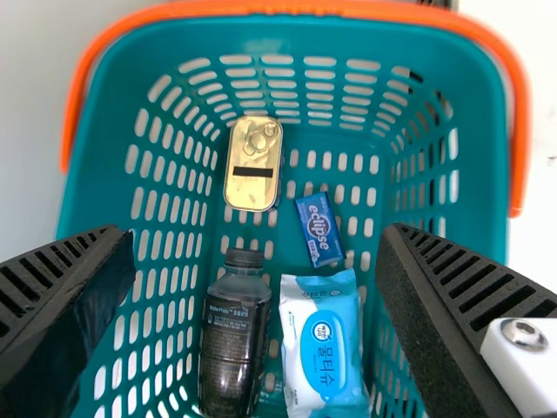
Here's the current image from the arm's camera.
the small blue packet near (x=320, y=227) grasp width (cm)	4
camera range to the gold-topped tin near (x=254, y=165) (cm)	35
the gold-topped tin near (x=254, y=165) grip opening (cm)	6
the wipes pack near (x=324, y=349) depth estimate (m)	0.32
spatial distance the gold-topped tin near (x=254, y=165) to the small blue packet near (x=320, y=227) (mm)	96
